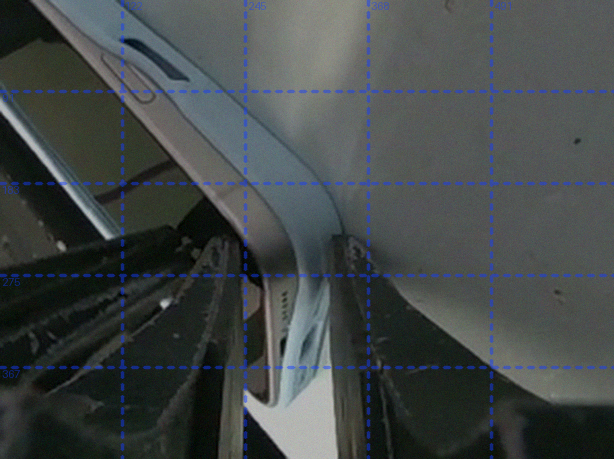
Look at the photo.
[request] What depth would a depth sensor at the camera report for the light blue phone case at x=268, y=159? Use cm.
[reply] approximately 15.0 centimeters
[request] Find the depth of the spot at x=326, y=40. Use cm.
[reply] approximately 12.6 centimeters
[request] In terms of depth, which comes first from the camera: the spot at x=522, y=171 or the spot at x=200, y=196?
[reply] the spot at x=522, y=171
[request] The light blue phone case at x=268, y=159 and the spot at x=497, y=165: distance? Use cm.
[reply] approximately 5.1 centimeters
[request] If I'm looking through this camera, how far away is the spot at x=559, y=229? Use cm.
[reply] approximately 10.8 centimeters
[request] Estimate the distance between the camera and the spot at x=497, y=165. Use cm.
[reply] approximately 11.1 centimeters
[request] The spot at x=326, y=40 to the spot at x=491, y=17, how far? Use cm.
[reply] approximately 3.4 centimeters
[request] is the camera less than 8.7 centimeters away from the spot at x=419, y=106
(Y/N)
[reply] N
